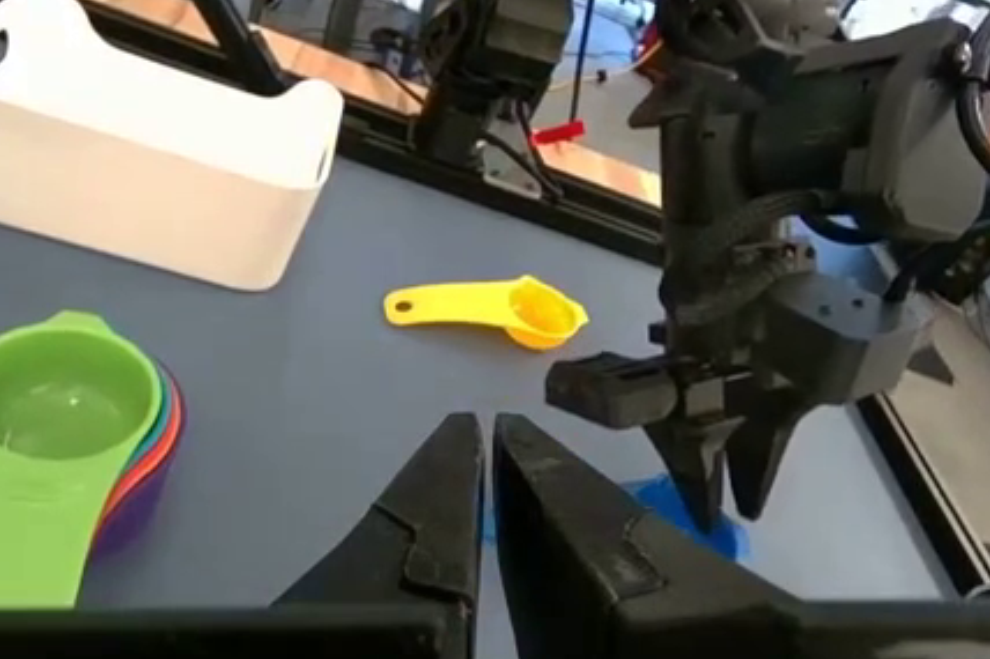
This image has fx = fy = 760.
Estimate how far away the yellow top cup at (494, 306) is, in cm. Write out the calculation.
True span ≈ 12.2 cm
Edge pixels: (398, 289), (585, 322)
Span in pixels = √((585 - 398)² + (322 - 289)²) = 190 px
Depth = focal length × true span / span in pixels = 760 × 12.2 / 190 = 48.8 cm
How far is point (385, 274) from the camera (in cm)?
49.5
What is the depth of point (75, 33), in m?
0.457
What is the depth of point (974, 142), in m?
0.252
